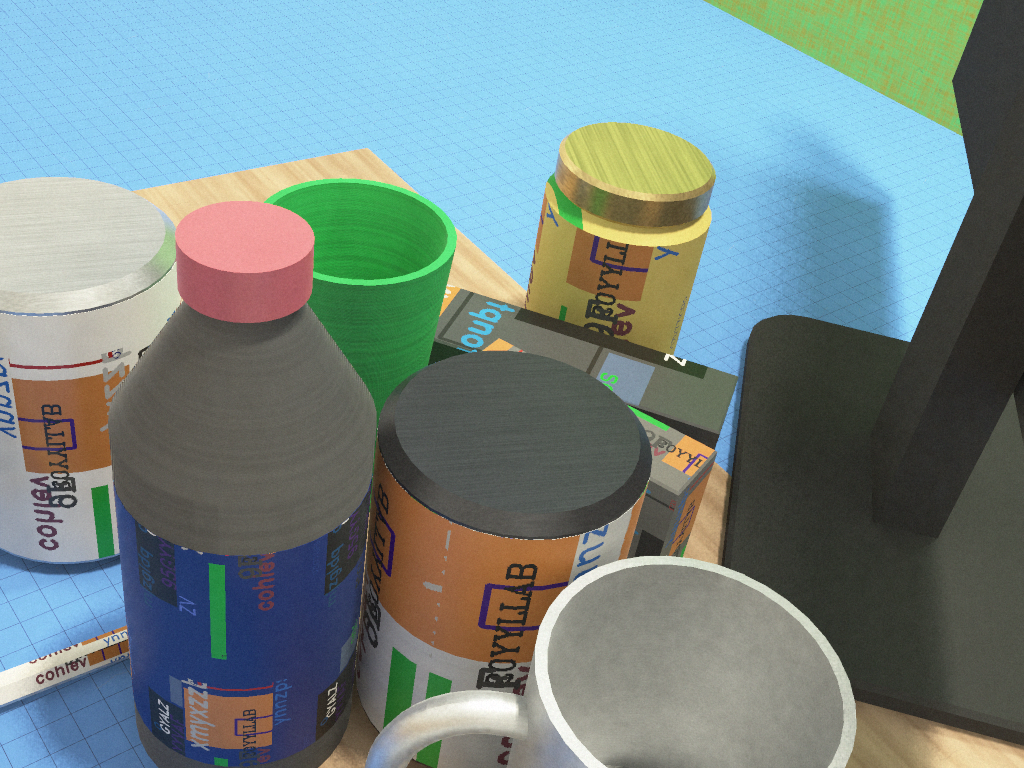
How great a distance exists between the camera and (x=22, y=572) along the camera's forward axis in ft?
1.29

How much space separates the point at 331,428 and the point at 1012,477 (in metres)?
0.33

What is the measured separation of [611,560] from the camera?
0.31 meters

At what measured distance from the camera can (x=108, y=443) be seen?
1.198 ft

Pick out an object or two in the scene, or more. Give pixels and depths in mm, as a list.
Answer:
- bottle (242, 504): 266 mm
- jar (622, 232): 449 mm

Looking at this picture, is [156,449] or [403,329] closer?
[156,449]

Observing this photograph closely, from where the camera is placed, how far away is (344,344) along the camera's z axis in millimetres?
372

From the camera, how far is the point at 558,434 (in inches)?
12.27

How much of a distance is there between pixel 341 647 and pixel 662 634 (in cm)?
8.8

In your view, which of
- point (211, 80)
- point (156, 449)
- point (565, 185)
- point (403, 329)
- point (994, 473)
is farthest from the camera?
point (211, 80)

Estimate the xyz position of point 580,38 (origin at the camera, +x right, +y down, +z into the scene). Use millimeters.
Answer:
(48, -244, 831)

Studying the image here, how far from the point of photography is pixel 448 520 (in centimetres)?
28.8

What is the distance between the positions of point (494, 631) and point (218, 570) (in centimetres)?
7.4

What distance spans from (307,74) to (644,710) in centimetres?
50.4

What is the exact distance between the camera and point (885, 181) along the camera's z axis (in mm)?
718

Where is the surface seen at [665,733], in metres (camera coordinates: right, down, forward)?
(0.045, 0.103, 0.345)

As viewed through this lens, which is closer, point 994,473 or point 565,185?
point 565,185

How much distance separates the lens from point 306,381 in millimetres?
269
